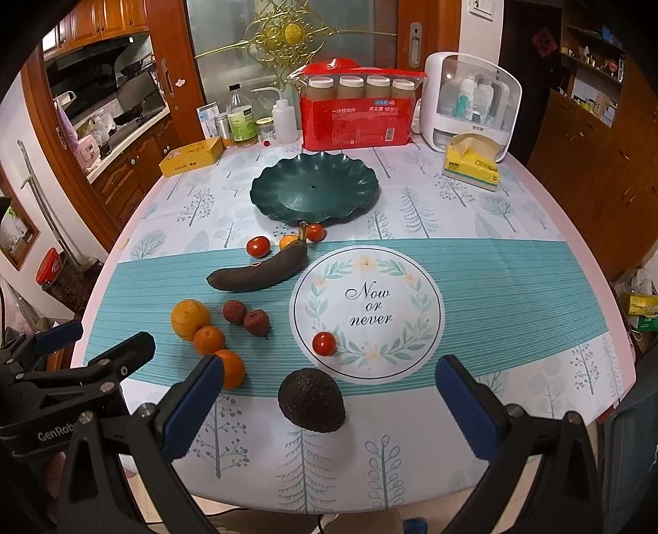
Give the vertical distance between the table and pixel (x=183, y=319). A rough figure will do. 5 centimeters.
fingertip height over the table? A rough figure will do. 15 centimeters.
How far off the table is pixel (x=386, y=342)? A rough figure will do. 0 centimeters.
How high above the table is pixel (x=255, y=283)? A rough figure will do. 2 centimeters.
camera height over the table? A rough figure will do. 28 centimeters.
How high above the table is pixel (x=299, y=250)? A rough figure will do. 4 centimeters.
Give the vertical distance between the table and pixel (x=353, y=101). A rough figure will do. 13 centimeters.
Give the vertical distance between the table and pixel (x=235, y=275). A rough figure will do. 3 centimeters.
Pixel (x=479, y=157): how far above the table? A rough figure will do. 6 centimeters.
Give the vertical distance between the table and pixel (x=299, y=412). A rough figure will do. 5 centimeters.
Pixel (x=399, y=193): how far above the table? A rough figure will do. 0 centimeters.
